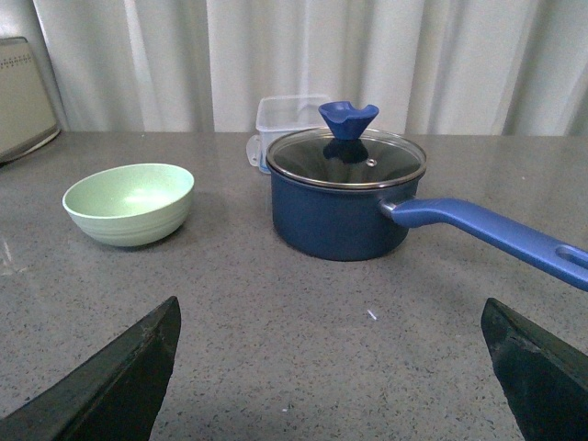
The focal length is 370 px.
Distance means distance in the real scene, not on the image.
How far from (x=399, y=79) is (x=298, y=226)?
46.8cm

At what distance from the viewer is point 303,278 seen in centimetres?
35.4

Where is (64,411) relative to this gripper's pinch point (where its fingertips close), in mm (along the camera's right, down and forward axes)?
(-46, 9, -39)

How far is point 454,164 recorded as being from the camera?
60.5 centimetres

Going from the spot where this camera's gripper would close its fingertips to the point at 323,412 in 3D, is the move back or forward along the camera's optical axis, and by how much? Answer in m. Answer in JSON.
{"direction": "forward", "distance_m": 0.137}

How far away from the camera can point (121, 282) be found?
1.144 ft

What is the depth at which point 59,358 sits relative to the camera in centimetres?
27.3

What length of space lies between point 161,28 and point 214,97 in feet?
0.489

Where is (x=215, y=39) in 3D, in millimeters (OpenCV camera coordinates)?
(-145, -342, 668)

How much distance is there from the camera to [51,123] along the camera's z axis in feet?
2.350

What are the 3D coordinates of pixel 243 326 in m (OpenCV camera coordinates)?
(-0.042, 0.084, 0.301)

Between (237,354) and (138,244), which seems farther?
(138,244)

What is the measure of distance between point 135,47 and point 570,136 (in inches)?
34.41

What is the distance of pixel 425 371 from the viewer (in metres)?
0.264

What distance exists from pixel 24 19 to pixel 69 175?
1.057 ft

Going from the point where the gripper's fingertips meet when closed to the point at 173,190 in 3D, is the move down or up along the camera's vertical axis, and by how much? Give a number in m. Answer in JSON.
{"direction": "up", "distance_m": 0.065}

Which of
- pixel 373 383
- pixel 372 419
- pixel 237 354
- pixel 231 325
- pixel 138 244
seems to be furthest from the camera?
pixel 138 244

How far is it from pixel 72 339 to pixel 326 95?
60.2 cm

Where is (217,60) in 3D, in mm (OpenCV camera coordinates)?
(-145, -311, 688)

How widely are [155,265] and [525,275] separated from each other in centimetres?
37.0

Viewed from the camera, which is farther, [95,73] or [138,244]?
[95,73]

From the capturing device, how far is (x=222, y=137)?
721 millimetres

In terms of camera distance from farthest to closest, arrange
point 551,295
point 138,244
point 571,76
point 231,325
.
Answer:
point 571,76 → point 138,244 → point 551,295 → point 231,325

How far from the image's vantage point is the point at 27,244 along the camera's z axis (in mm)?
404

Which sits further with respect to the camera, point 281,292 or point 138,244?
point 138,244

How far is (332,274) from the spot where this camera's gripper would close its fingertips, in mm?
262

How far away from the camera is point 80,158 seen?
634mm
